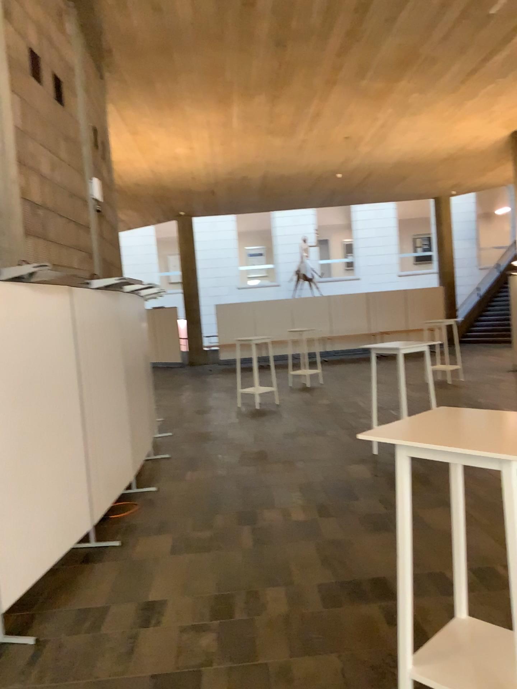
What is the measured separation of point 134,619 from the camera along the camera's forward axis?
10.3ft

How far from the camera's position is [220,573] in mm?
3584

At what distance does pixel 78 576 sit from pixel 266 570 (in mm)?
1218

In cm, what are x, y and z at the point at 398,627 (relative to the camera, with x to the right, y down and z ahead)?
(50, 103, 203)

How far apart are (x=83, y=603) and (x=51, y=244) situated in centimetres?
267

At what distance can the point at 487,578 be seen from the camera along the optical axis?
10.5 feet

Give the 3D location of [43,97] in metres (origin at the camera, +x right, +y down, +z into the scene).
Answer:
(-1.70, -1.91, 4.55)

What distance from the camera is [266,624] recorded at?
298 centimetres

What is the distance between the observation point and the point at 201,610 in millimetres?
3162

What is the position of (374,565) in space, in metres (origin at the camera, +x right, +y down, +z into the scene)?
(0.72, 1.40, 3.51)

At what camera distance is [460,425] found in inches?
82.0

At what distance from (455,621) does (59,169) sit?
4.42 meters

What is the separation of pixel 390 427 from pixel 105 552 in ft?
9.17

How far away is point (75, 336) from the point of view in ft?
13.9

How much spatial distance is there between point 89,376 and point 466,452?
10.8 feet

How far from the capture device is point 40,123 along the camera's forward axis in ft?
14.7

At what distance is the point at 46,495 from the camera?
11.7ft
